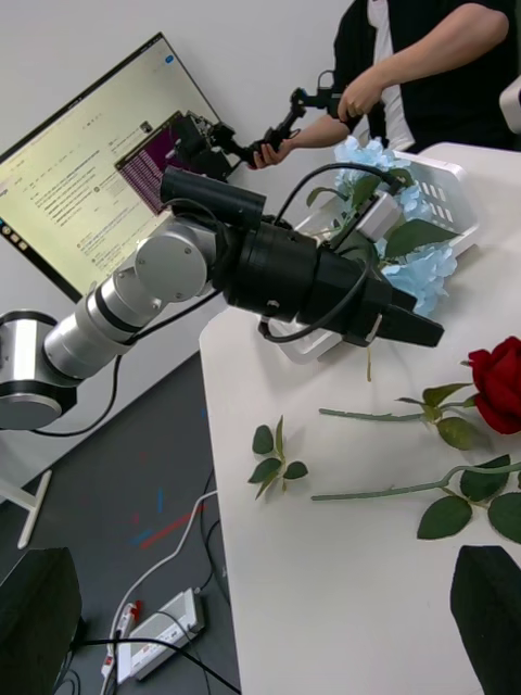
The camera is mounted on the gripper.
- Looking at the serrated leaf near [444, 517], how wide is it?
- Maybe 4.5 cm.
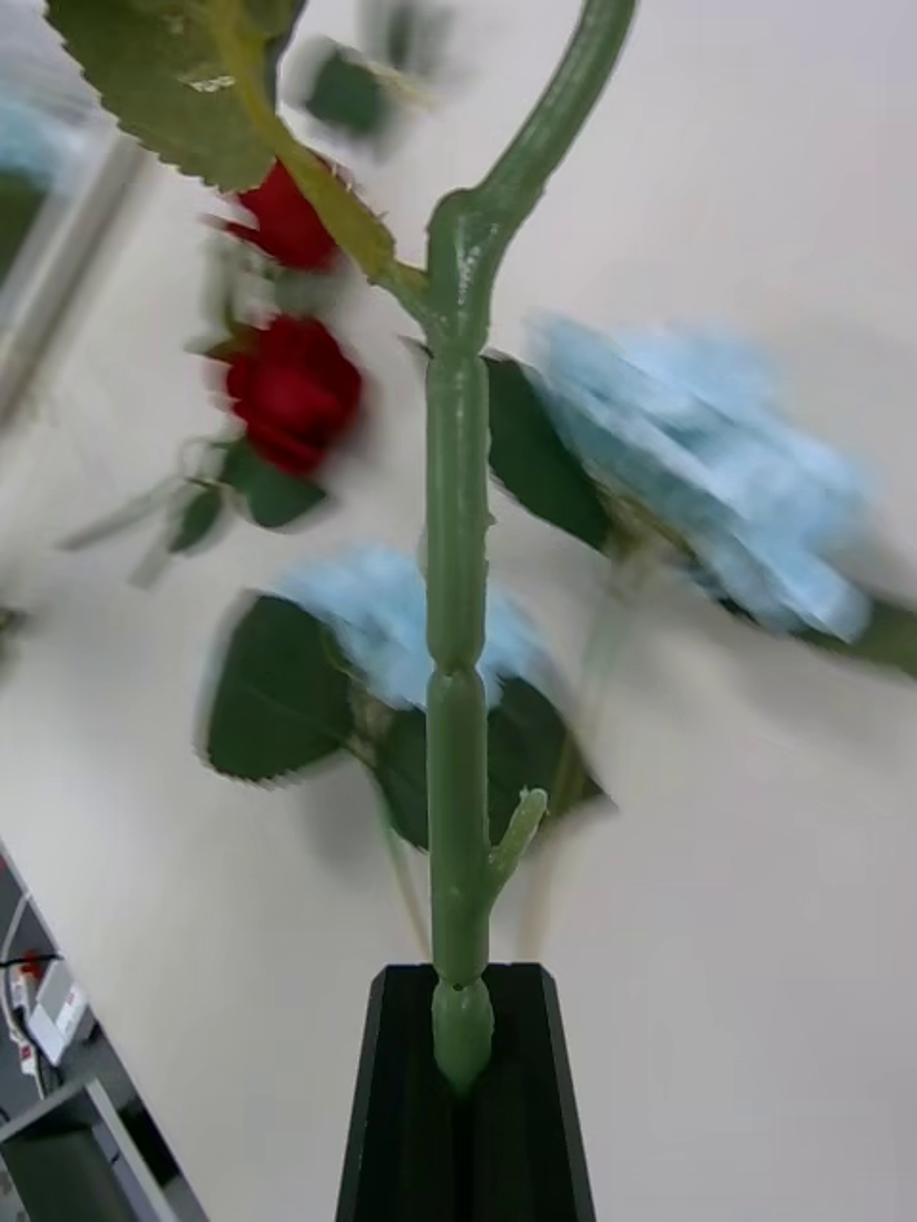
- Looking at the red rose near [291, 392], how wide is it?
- Maybe 7.0 cm.
